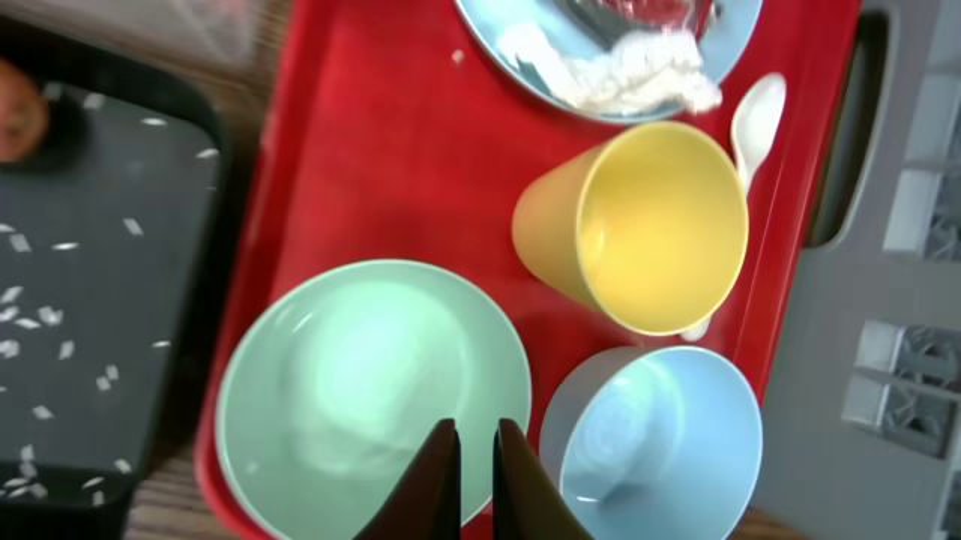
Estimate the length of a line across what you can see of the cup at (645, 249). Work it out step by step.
Physical span ≈ 7.7 cm
Endpoints: (595, 148), (685, 329)
Span in the image = sqrt((685 - 595)^2 + (329 - 148)^2) = 202 px
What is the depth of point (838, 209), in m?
0.290
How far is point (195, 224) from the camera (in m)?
0.203
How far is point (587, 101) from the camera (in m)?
0.228
